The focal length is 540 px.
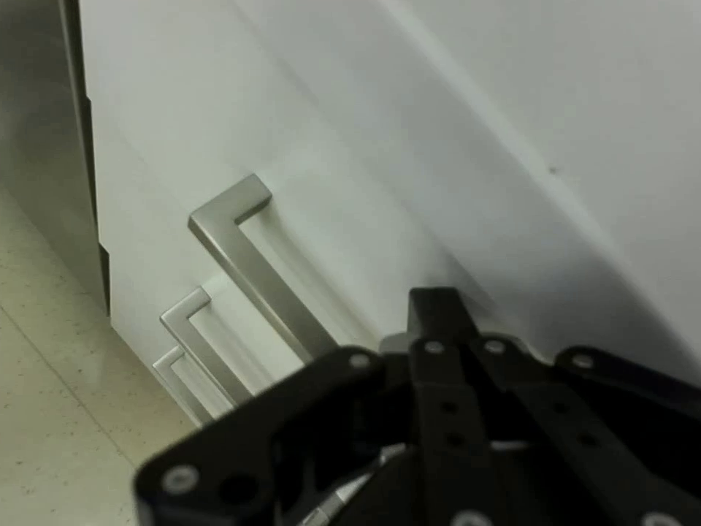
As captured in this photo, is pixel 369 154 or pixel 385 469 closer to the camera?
pixel 385 469

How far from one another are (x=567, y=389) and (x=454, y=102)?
0.07 metres

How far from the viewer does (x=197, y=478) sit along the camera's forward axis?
3.34 inches

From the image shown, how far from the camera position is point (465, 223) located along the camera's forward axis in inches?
5.95

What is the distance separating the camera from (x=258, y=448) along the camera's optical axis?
9.2 centimetres

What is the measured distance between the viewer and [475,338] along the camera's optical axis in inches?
5.27

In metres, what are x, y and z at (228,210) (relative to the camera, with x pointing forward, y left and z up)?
(0.203, 0.046, 0.020)

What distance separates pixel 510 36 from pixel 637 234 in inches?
2.02

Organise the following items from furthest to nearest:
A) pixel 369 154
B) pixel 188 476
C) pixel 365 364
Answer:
1. pixel 369 154
2. pixel 365 364
3. pixel 188 476

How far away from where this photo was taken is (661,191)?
0.11 meters

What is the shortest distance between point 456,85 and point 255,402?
85 mm

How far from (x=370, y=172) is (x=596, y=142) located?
69 mm

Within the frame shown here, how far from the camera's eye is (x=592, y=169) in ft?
0.39

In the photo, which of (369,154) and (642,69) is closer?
(642,69)

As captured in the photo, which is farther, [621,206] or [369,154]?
[369,154]

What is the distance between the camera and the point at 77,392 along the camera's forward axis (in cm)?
83.6

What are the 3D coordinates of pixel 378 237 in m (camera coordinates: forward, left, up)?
(0.182, -0.009, 0.009)

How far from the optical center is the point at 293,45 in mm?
156

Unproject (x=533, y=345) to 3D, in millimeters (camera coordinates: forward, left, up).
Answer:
(160, -54, -25)

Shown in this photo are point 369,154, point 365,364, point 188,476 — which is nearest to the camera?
point 188,476

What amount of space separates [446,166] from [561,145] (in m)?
0.03

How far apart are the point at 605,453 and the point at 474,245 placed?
7.7 centimetres

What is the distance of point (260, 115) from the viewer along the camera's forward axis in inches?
7.39
